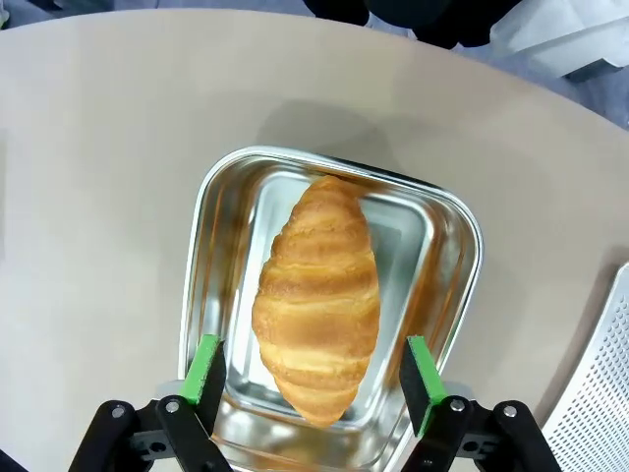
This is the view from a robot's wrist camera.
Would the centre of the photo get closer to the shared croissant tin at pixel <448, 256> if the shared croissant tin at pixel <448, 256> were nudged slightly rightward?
no
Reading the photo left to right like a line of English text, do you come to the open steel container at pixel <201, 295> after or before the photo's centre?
before
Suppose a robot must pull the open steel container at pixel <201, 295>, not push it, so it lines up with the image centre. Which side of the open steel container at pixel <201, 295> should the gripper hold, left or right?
right
